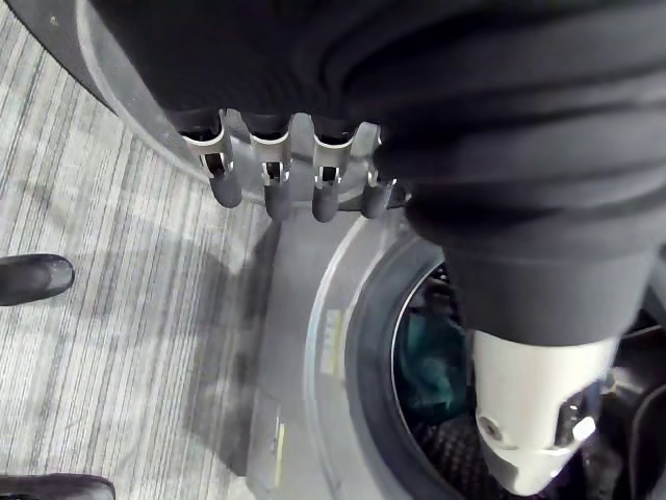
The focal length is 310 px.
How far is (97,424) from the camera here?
1.584 feet

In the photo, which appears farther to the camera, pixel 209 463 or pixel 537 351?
pixel 209 463

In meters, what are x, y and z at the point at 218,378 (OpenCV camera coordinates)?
(-0.228, 0.219, 0.585)

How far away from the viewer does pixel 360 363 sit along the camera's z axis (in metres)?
0.418

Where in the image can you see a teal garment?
[426,354]

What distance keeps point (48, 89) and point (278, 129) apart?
0.611m

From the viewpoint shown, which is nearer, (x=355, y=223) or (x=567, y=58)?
(x=567, y=58)

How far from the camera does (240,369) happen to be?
0.609 m

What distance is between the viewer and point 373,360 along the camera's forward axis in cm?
42.5

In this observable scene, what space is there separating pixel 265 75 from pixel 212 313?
0.592m

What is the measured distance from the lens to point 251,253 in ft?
2.115

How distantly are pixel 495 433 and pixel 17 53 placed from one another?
75.5 centimetres

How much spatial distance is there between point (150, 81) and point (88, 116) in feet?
1.980

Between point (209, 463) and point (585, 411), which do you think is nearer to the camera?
point (585, 411)

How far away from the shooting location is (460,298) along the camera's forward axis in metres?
0.072

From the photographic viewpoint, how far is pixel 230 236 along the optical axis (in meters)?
0.626

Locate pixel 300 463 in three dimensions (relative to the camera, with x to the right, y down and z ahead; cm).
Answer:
(-6.1, 30.5, 47.5)

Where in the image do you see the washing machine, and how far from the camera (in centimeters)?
(301, 344), 53.6 centimeters

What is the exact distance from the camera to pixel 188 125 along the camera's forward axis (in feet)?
0.372
